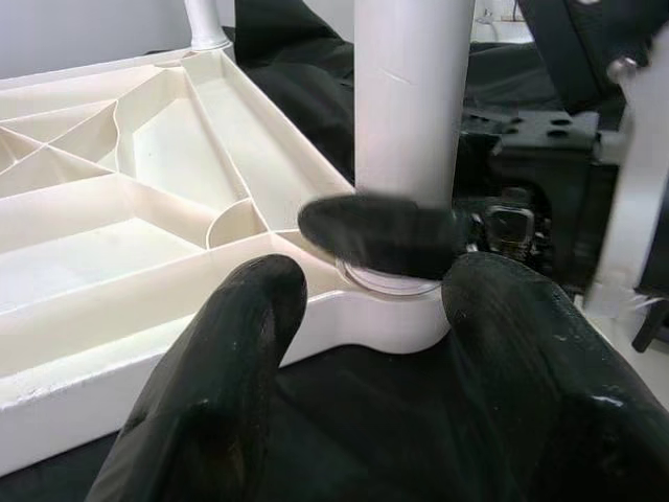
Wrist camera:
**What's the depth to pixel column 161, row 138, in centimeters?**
The depth is 32.4 centimeters.

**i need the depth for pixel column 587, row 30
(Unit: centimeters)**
The camera is 9.5 centimeters from pixel column 587, row 30.

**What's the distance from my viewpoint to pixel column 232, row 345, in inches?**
It's about 2.5 inches away.

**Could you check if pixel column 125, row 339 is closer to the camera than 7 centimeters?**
No.

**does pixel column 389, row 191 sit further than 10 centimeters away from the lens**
Yes.

